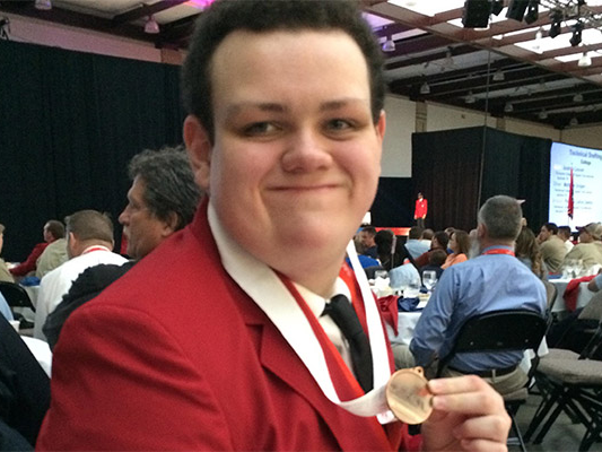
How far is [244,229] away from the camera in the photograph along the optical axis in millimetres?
705

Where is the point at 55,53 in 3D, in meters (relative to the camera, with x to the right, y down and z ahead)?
(-3.64, -2.56, 7.68)

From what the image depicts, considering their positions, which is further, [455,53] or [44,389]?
[455,53]

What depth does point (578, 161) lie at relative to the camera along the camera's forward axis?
13.9 metres

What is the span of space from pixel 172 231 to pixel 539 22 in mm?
8468

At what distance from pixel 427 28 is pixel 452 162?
5.51m

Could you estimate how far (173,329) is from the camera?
0.60m

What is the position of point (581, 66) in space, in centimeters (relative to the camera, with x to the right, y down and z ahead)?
(530, -302, 988)

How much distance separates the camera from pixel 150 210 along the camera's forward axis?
74.9 inches

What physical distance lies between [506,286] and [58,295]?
2354 millimetres

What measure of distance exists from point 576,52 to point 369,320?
10925mm

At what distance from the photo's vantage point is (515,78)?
13164 millimetres

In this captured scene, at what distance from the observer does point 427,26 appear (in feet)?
27.0

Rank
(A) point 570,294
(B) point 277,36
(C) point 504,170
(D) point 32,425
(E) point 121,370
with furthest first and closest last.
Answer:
(C) point 504,170, (A) point 570,294, (D) point 32,425, (B) point 277,36, (E) point 121,370

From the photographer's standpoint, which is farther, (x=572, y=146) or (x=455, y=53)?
(x=572, y=146)

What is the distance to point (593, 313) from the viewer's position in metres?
3.94

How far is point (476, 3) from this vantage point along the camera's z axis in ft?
19.9

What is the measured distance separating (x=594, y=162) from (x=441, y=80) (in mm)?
4648

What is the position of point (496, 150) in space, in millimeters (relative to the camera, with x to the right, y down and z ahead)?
(4980, -1914, 13300)

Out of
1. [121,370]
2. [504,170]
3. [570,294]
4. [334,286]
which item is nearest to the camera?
[121,370]

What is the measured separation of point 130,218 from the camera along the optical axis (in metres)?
1.95

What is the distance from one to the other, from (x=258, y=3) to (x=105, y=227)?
2.54 m

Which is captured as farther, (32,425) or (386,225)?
(386,225)
